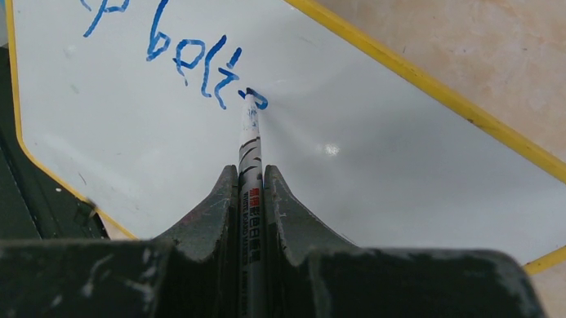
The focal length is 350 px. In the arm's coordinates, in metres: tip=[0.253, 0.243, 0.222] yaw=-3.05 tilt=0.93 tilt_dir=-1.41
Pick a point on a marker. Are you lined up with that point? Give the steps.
Marker: pixel (248, 167)
Going straight down, the gripper lands at: (278, 158)
Error right in the picture ≈ -0.001 m
Error up in the picture ≈ 0.003 m
Picture right, in the arm's axes = (cos(yaw), sin(yaw)) = (cos(-3.05), sin(-3.05)) = (-0.996, -0.091)
Picture up, in the arm's axes = (-sin(yaw), cos(yaw)) = (0.091, -0.996)
Move = error right × picture right + error up × picture up = -0.001 × (-0.996, -0.091) + 0.003 × (0.091, -0.996) = (0.001, -0.003) m
New position = tip + move = (0.253, 0.243) + (0.001, -0.003) = (0.254, 0.240) m
Length of the move = √(0.001² + (-0.003)²) = 0.003 m
Lined up (within 0.02 m)? 0.003 < 0.02, so yes
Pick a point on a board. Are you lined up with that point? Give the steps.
Board: pixel (157, 24)
Going straight down, the gripper lands at: (278, 158)
Error right in the picture ≈ -0.060 m
Error up in the picture ≈ 0.079 m
Picture right, in the arm's axes = (cos(yaw), sin(yaw)) = (cos(-3.05), sin(-3.05)) = (-0.996, -0.091)
Picture up, in the arm's axes = (-sin(yaw), cos(yaw)) = (0.091, -0.996)
Move = error right × picture right + error up × picture up = -0.060 × (-0.996, -0.091) + 0.079 × (0.091, -0.996) = (0.067, -0.073) m
New position = tip + move = (0.253, 0.243) + (0.067, -0.073) = (0.320, 0.170) m
Length of the move = √(0.067² + (-0.073)²) = 0.099 m
Lined up (within 0.02 m)? 0.099 ≥ 0.02, so no
